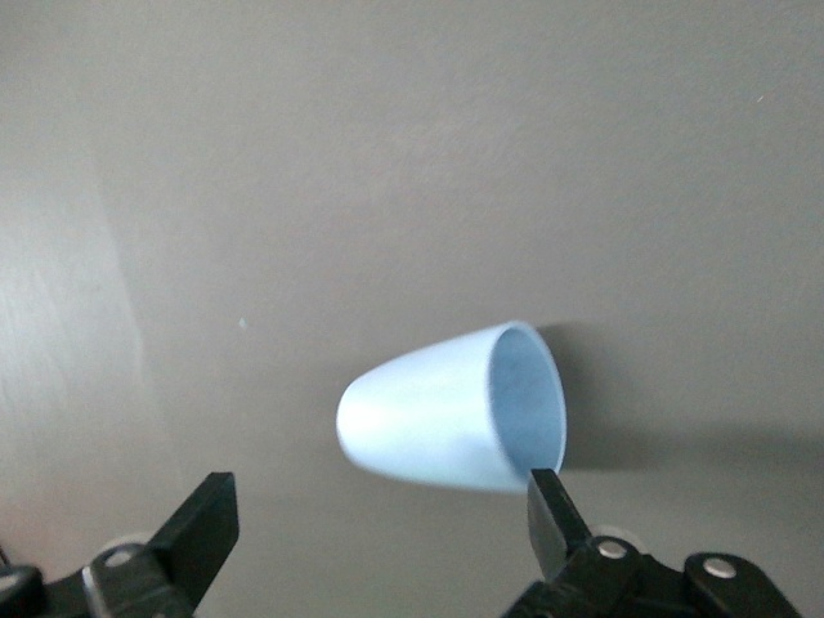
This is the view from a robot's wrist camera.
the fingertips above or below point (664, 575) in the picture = Above.
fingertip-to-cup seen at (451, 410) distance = 5.9cm.
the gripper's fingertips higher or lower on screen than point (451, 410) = Lower.
